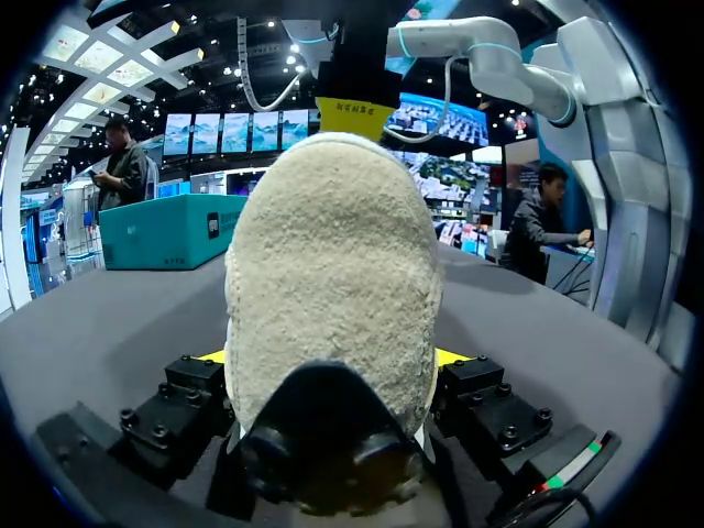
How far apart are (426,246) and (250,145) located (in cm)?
523.9

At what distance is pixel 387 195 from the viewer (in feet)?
0.202

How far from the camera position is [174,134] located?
359.5cm

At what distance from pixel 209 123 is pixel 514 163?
6549 millimetres

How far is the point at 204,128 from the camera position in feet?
12.462

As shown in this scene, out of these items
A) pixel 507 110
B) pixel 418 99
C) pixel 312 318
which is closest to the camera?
pixel 312 318

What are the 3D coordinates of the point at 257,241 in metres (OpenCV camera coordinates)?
(-0.024, -0.006, 0.060)

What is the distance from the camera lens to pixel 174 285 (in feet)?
0.936

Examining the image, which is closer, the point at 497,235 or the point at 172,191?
the point at 497,235

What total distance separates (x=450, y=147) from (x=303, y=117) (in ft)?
10.593

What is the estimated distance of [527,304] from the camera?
0.229 m

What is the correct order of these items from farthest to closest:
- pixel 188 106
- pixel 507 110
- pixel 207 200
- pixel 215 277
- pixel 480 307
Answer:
pixel 188 106 → pixel 507 110 → pixel 207 200 → pixel 215 277 → pixel 480 307

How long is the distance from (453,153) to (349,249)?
3311 mm

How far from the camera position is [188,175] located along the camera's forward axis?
4003 millimetres

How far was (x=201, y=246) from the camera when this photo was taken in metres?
0.394

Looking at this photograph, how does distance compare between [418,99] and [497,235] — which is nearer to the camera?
[497,235]

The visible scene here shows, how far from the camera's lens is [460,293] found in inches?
10.98

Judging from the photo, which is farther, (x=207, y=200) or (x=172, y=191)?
(x=172, y=191)

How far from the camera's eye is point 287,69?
3.281 m

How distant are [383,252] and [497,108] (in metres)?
5.389

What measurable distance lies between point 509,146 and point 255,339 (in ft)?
17.884

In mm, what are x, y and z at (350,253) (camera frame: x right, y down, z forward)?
(1, -3, 60)

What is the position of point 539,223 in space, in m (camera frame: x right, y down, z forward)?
(1.146, -0.235, 1.003)
